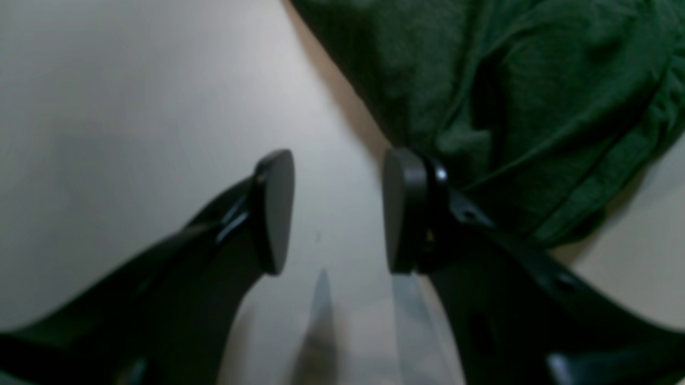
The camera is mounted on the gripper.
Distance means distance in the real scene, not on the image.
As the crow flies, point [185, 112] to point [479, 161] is 16 cm.
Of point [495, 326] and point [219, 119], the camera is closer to point [495, 326].
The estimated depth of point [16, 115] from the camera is 16 cm.
